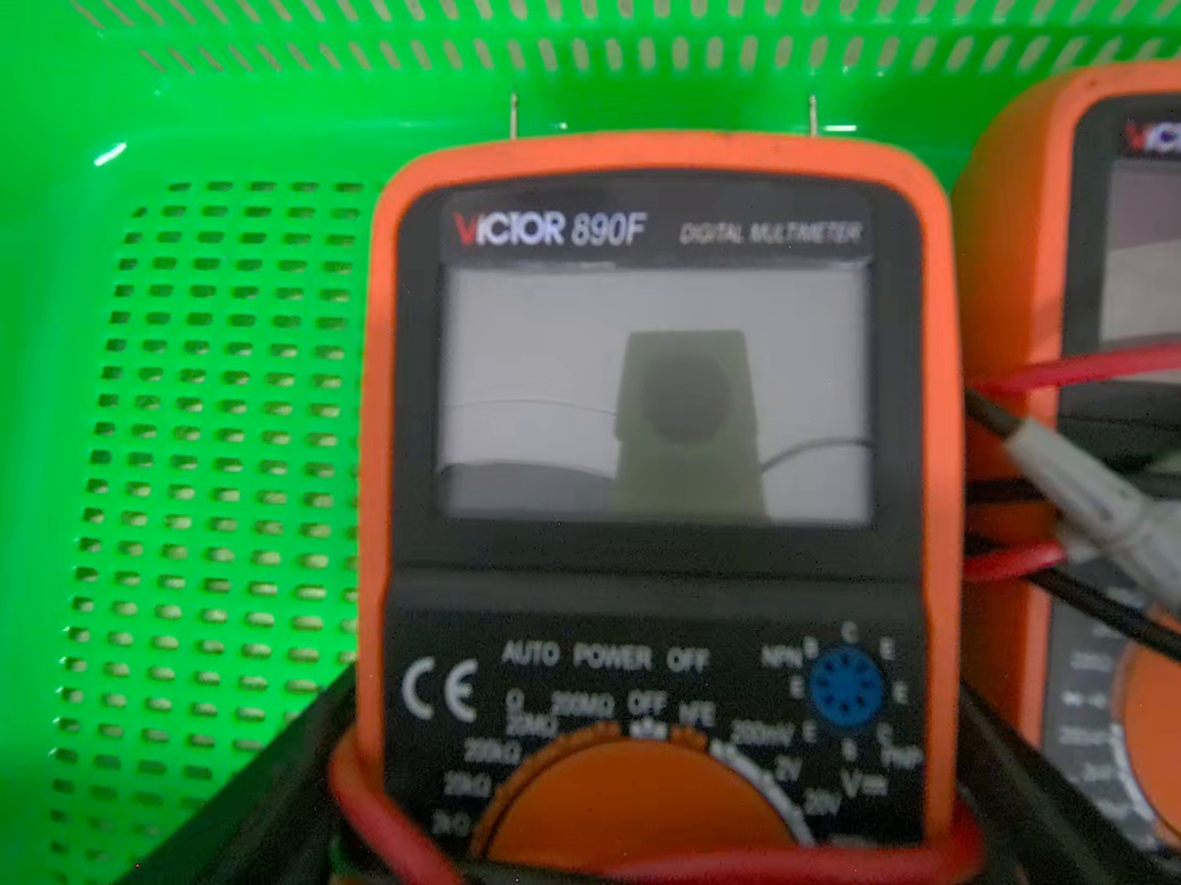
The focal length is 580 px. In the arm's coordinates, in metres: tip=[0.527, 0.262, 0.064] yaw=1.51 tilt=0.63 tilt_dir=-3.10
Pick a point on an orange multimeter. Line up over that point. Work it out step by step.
Orange multimeter: at (580, 438)
Going straight down, the gripper lands at: (662, 637)
Gap right in the image: about -0.006 m
Gap up in the image: about 0.038 m
Image right, in the arm's axes = (cos(yaw), sin(yaw)) = (cos(1.51), sin(1.51)) = (0.061, 0.998)
Image up, in the arm's axes = (-sin(yaw), cos(yaw)) = (-0.998, 0.061)
Move = gap right * image right + gap up * image up = -0.006 * (0.061, 0.998) + 0.038 * (-0.998, 0.061) = (-0.038, -0.004) m
Target = tip + move = (0.527, 0.262) + (-0.038, -0.004) = (0.489, 0.258) m
Distance to move = sqrt((-0.038)^2 + (-0.004)^2) = 0.038 m
Lined up before moving (within 0.02 m)? 0.038 >= 0.02, so no
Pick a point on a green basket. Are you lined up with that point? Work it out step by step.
Green basket: at (156, 55)
Going straight down, the gripper lands at: (662, 637)
Gap right in the image: about -0.117 m
Gap up in the image: about 0.122 m
Image right, in the arm's axes = (cos(yaw), sin(yaw)) = (cos(1.51), sin(1.51)) = (0.061, 0.998)
Image up, in the arm's axes = (-sin(yaw), cos(yaw)) = (-0.998, 0.061)
Move = gap right * image right + gap up * image up = -0.117 * (0.061, 0.998) + 0.122 * (-0.998, 0.061) = (-0.129, -0.109) m
Target = tip + move = (0.527, 0.262) + (-0.129, -0.109) = (0.398, 0.153) m
Distance to move = sqrt((-0.129)^2 + (-0.109)^2) = 0.169 m
Lined up (within 0.02 m)? 0.169 >= 0.02, so no
